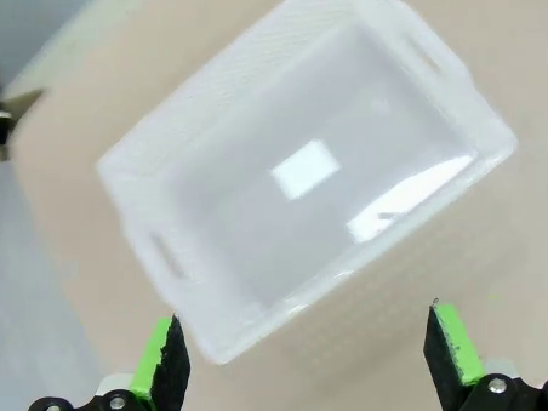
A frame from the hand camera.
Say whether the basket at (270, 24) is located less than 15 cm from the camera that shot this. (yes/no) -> no
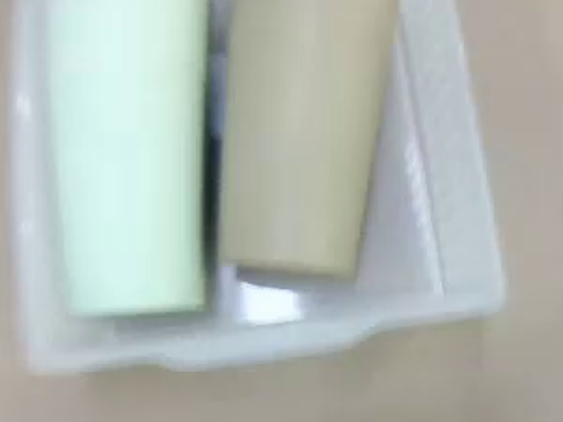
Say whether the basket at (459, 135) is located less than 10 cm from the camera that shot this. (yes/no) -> no
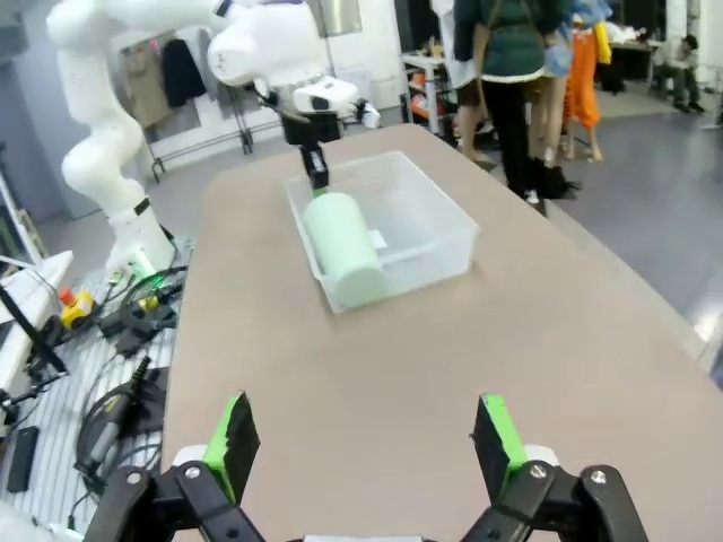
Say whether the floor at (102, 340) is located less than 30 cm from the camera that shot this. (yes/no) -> no
